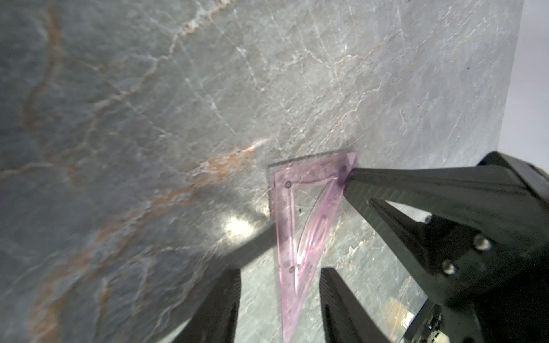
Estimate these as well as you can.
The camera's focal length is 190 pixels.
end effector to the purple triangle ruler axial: 1 inch.
